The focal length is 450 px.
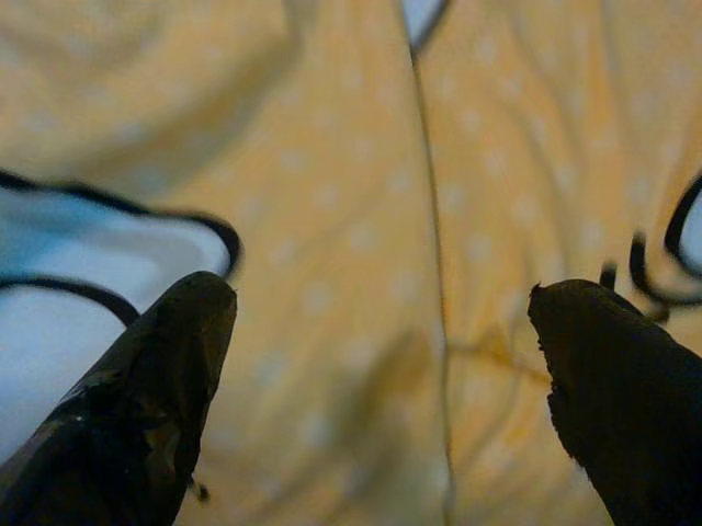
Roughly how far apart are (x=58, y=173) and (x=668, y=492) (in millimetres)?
200

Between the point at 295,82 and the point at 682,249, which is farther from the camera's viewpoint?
the point at 295,82

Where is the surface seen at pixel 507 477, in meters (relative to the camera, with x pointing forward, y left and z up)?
(0.159, -0.057, -0.077)

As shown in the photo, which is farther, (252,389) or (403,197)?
(403,197)

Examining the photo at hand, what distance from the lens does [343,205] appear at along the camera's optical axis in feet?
0.61

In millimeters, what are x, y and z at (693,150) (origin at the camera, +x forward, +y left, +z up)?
(189, -147, 47)

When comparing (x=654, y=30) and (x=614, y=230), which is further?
(x=654, y=30)

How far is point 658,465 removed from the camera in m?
0.06

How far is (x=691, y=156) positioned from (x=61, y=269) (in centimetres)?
25.9

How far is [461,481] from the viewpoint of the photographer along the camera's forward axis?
0.16 m

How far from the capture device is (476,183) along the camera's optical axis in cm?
19.2

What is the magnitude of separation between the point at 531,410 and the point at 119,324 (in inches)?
6.00

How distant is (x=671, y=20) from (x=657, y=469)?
0.793 feet

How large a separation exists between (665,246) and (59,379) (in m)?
0.23

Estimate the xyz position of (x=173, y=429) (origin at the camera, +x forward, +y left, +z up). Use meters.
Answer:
(0.069, 0.027, -0.026)

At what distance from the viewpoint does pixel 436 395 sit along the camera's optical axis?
0.17m

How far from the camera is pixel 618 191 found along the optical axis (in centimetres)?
18.6

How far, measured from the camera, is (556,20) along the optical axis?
0.733 ft

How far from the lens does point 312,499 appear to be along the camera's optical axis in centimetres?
15.7

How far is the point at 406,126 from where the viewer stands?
0.20 metres

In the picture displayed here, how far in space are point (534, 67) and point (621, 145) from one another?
0.06m
